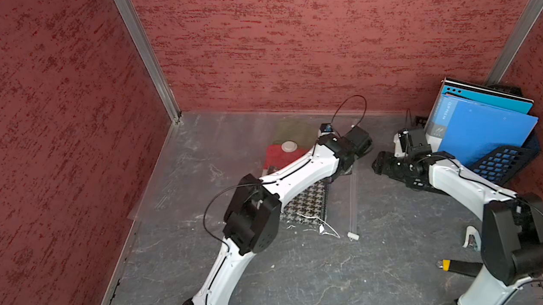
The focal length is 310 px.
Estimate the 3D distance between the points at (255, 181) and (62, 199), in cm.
48.0
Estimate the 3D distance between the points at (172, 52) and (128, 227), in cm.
58.7
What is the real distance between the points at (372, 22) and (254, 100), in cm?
52.4
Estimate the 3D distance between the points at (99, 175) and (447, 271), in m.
0.975
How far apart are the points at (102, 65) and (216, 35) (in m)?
0.331
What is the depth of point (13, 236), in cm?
58.9
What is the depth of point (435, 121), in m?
0.888
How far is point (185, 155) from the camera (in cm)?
109.1
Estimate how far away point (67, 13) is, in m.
0.717
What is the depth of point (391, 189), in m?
1.026
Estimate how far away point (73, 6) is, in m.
0.733
